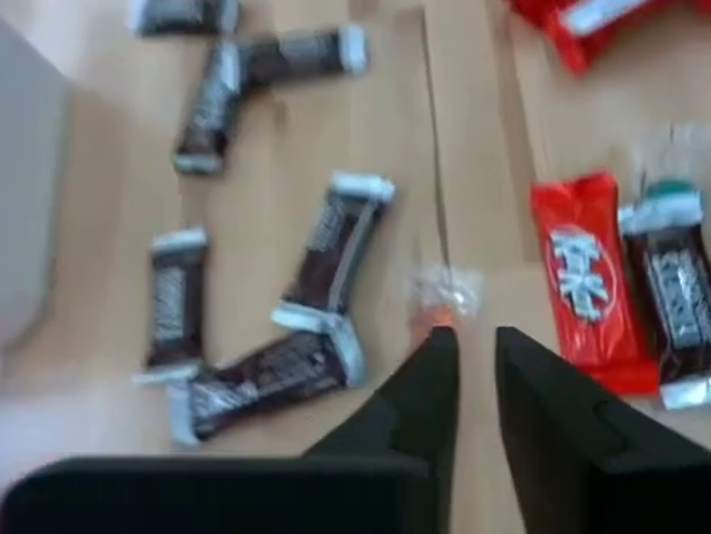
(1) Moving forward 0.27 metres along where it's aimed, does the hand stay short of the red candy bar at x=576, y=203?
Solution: No.
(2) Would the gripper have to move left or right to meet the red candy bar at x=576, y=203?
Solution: Right.
